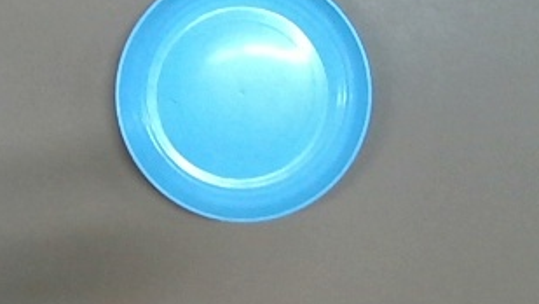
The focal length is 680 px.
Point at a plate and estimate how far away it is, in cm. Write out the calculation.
Position in the image: (245, 88)
Endpoints: (154, 4), (334, 184)
Size in the image = √((334 − 154)² + (184 − 4)²) = 255 px
Physical size ≈ 19.6 cm
Depth = focal length × physical size ÷ size in the image = 680 × 19.6 ÷ 255 = 52.3 cm
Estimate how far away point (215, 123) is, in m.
0.540
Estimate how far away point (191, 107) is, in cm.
54.1
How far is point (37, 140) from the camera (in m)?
0.550
